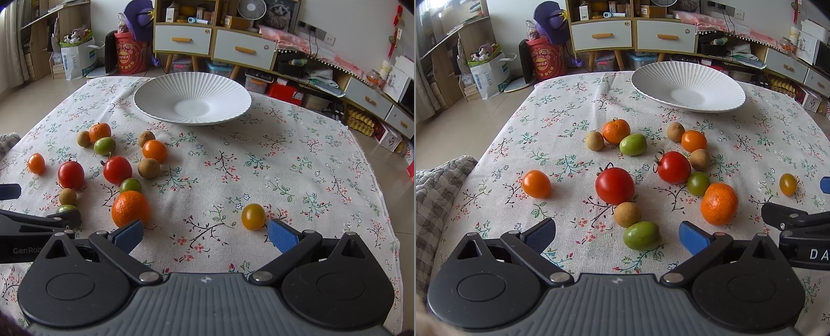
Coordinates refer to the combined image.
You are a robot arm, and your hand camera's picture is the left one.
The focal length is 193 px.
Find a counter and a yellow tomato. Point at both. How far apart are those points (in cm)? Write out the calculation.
Counter: pixel (298, 160), depth ~ 29.7 cm
Yellow tomato: pixel (252, 217), depth ~ 20.6 cm
Offset across the image ~ 12.5 cm
Depth offset = 29.7 - 20.6 = 9.1 cm
Straight-line distance = sqrt(offset across the image**2 + depth offset**2) = sqrt(12.5**2 + 9.1**2) = 15.5 cm
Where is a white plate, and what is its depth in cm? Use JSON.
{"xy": [166, 90], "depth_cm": 36.1}
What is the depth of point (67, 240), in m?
0.07
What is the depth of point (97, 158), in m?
0.26
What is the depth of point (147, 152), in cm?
25.2
